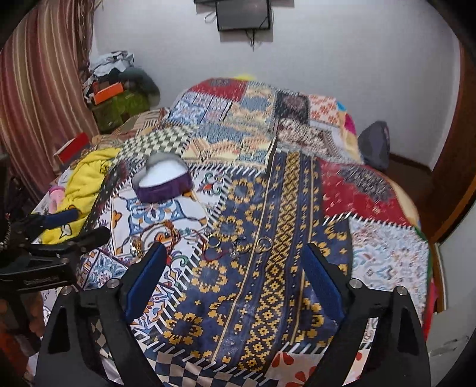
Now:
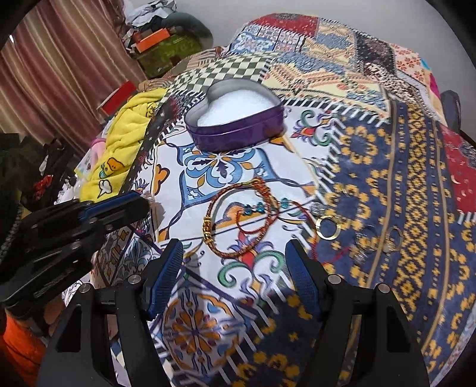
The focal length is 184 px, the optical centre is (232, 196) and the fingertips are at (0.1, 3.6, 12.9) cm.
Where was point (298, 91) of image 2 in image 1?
[204, 159]
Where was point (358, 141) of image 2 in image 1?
[240, 189]
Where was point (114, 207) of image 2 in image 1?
[86, 234]
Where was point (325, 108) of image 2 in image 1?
[220, 170]
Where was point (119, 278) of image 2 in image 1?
[90, 281]
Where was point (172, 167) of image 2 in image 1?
[123, 212]
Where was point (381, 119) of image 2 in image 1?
[259, 170]
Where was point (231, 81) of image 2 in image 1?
[162, 154]
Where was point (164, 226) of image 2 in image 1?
[119, 245]
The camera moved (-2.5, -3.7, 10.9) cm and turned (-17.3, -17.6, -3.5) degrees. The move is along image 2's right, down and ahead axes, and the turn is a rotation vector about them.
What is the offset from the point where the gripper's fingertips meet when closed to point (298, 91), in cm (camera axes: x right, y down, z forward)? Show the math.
In image 1: (204, 159)
Lens distortion: too large to triangulate
Depth by eye: about 18.3 cm
Right of the camera: about 7.9 cm
Down from the camera: about -12.5 cm
Offset = (right, down, depth) - fingertips = (7.9, -12.5, 18.3) - (0.1, 3.6, 12.9) = (7.8, -16.1, 5.4) cm
Between the fingers? no
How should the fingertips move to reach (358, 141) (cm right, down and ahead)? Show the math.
In image 1: (240, 189)
Lens distortion: too large to triangulate
Depth by eye: about 14.6 cm
Right of the camera: about 12.6 cm
Down from the camera: about -5.5 cm
Offset = (right, down, depth) - fingertips = (12.6, -5.5, 14.6) - (0.1, 3.6, 12.9) = (12.5, -9.1, 1.7) cm
Between the fingers? no
